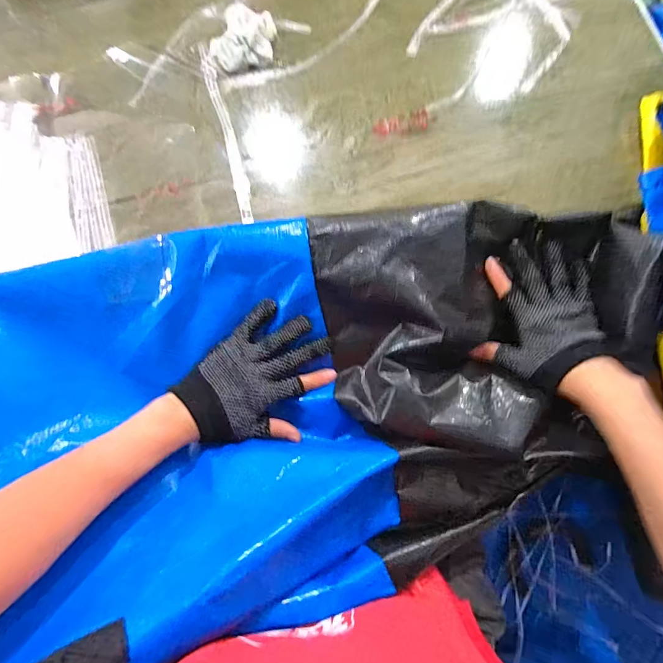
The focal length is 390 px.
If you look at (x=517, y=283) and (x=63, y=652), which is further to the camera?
(x=517, y=283)

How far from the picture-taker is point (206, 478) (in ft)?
1.240

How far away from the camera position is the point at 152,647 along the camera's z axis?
0.875 ft

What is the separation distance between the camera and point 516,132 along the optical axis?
0.460 m

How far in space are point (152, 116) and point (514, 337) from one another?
19.73 inches

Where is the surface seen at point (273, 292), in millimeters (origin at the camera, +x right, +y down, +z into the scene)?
(-60, -40, 402)

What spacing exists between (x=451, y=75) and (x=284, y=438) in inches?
18.58

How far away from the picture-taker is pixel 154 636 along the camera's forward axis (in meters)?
0.270

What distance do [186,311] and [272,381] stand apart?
11.6 cm

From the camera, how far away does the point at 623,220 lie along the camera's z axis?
0.427 meters

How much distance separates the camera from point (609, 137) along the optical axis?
45.2 centimetres

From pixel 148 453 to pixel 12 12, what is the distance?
65.2cm

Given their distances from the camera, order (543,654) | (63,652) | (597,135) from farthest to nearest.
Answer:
1. (543,654)
2. (597,135)
3. (63,652)

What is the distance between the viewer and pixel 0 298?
38.5cm

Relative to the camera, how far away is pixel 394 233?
0.380 meters

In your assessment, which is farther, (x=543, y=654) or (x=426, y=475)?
(x=543, y=654)

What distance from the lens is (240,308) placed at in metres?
0.406

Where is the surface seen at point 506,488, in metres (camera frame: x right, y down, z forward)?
(0.178, 0.161, 0.393)

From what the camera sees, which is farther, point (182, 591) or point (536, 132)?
point (536, 132)

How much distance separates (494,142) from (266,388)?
38.8 cm

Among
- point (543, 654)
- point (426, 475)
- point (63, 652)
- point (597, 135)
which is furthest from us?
point (543, 654)

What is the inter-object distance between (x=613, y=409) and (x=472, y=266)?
0.595 ft

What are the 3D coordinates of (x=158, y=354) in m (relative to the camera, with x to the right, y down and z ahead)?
(-0.182, 0.024, 0.407)
